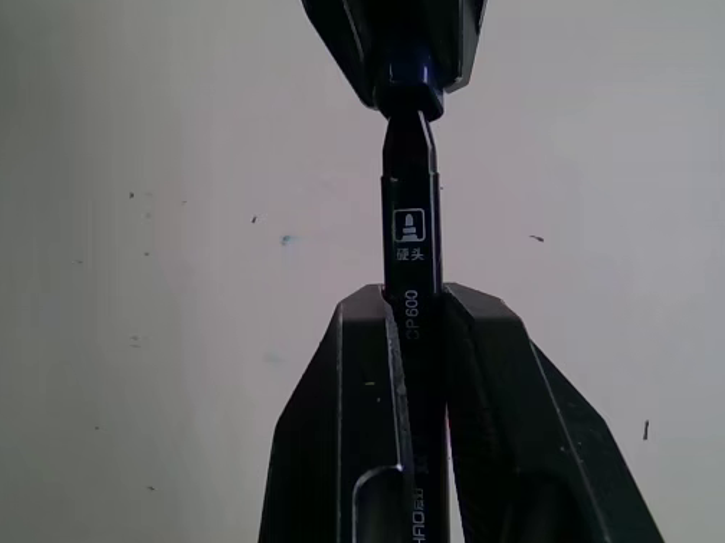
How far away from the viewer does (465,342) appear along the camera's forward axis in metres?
0.08

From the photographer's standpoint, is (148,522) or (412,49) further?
(148,522)

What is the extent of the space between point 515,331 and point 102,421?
0.13m

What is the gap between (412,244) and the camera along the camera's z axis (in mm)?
99

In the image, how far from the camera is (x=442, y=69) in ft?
0.34

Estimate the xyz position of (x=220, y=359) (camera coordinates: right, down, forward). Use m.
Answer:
(-0.042, 0.026, 0.167)

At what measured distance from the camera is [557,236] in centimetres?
19.1

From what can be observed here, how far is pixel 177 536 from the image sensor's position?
5.76 inches

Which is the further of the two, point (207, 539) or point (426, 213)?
point (207, 539)

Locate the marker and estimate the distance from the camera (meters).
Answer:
[410, 249], 0.099 meters

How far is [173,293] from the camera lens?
0.570 feet

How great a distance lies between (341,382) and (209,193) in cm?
13.3

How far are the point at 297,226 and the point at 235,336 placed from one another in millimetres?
41

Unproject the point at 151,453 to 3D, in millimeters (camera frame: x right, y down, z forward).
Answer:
(-59, 51, 155)

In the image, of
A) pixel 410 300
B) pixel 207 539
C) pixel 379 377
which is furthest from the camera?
pixel 207 539

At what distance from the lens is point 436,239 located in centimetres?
10.0

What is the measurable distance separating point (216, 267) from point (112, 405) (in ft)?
0.17

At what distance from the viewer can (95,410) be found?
0.517 feet
